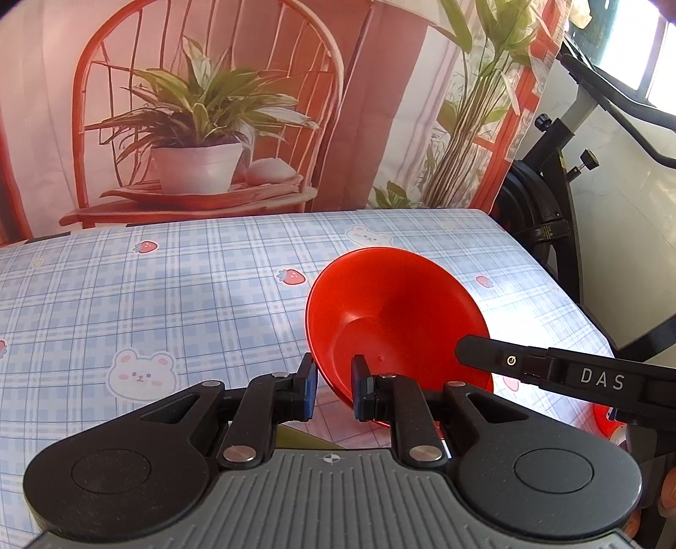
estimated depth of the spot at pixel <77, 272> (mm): 277
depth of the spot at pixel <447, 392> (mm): 90
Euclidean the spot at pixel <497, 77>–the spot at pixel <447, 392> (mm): 652
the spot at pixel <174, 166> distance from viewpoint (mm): 409
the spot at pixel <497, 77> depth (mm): 464
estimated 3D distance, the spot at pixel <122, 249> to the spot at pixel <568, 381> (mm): 421
